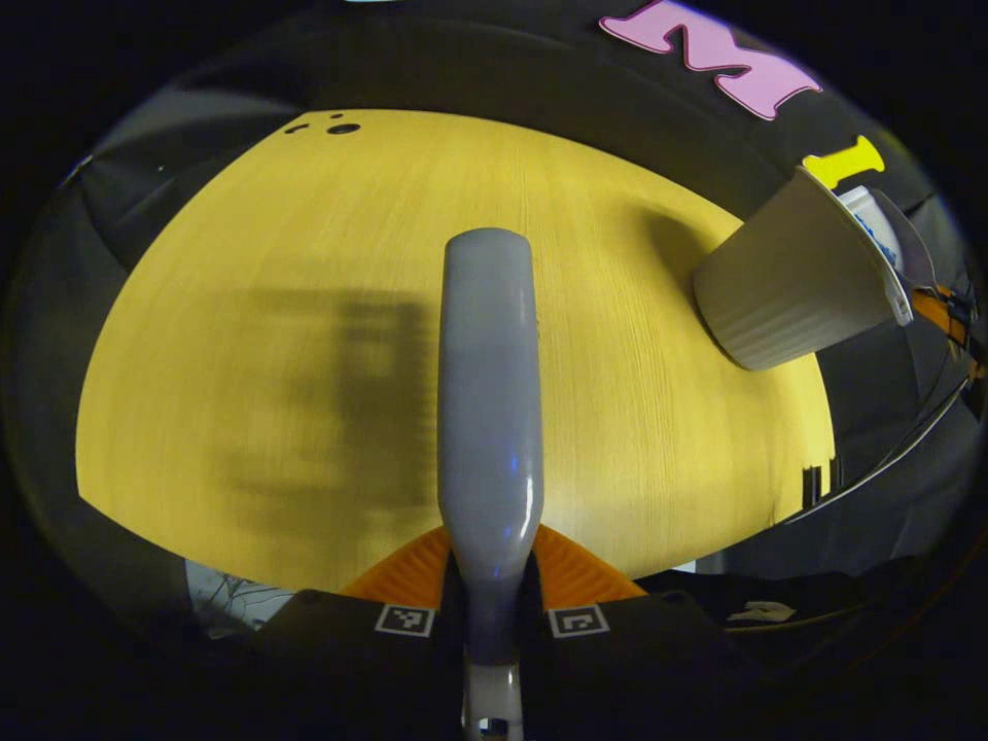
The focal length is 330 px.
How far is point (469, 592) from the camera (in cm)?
8.8
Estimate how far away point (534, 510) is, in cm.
9.7
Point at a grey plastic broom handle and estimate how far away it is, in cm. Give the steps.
Pixel: (491, 392)
Edge pixels: (438, 486), (542, 483)
Apparent size = √((542 − 438)² + (486 − 483)²) = 104 px
Real size ≈ 3.3 cm
Distance = focal length × real size / apparent size = 330 × 3.3 / 104 = 10.5 cm
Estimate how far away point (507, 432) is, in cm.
10.1
